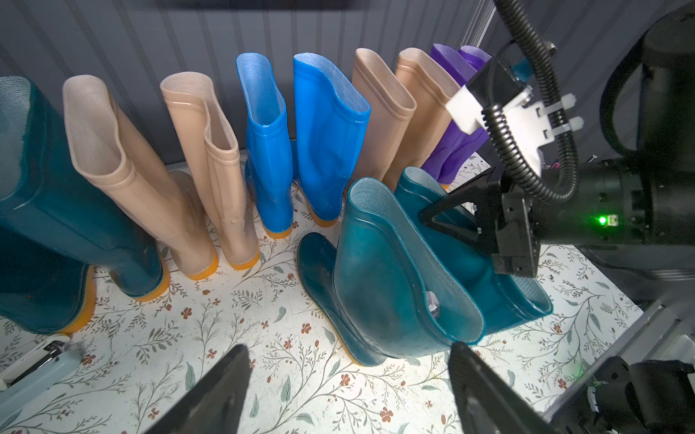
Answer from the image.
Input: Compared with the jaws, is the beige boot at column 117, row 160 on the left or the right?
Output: left
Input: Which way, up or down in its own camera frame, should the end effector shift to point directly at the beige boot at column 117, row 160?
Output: up
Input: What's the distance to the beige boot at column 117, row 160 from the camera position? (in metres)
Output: ~0.228m
